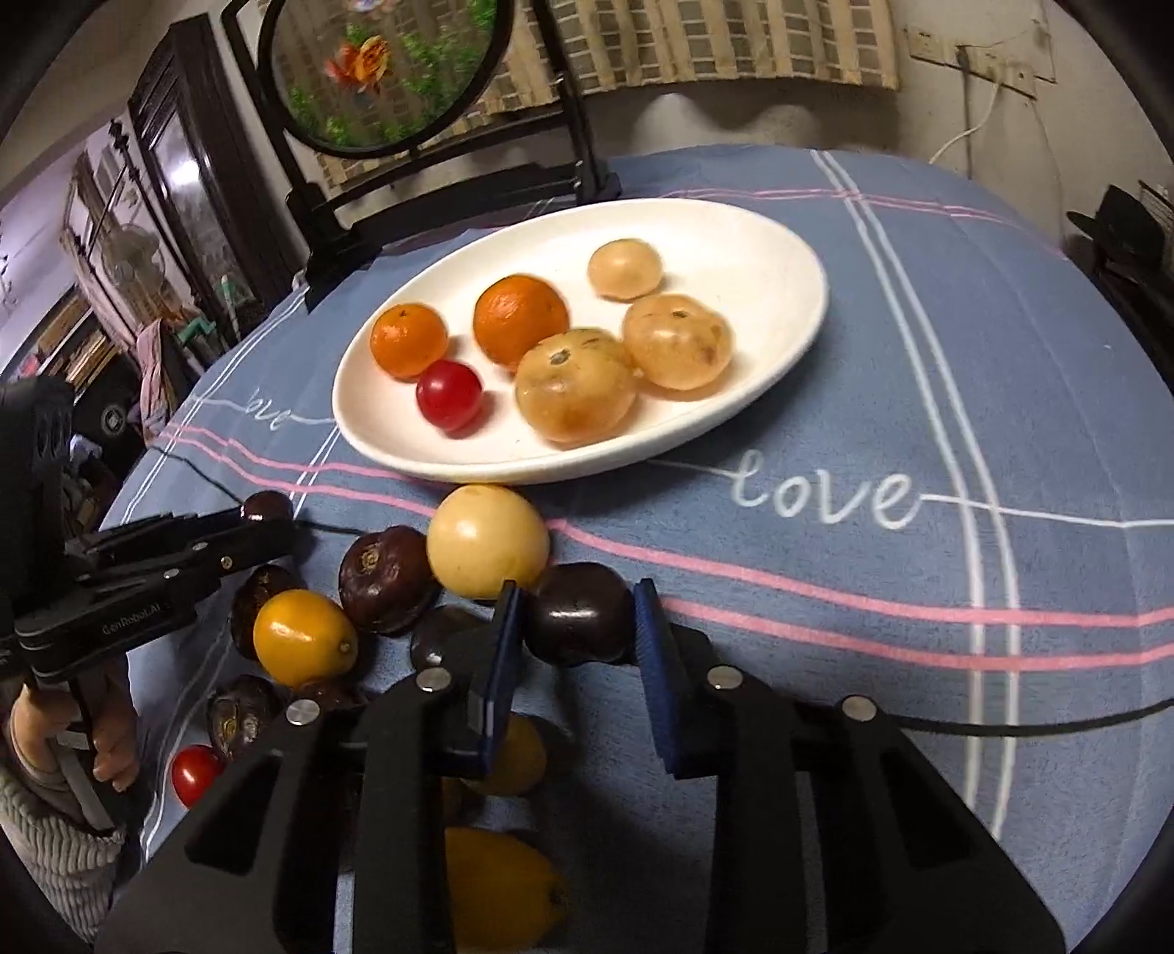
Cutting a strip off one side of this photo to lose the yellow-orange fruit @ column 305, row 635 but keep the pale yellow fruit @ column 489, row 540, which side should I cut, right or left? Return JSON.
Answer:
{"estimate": "left"}
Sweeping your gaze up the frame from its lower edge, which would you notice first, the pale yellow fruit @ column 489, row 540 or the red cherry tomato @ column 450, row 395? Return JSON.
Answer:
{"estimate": "the pale yellow fruit"}
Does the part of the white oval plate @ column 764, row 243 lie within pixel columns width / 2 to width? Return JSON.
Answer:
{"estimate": "yes"}
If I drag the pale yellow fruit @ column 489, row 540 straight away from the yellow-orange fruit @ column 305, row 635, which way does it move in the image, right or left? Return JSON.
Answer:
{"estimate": "right"}
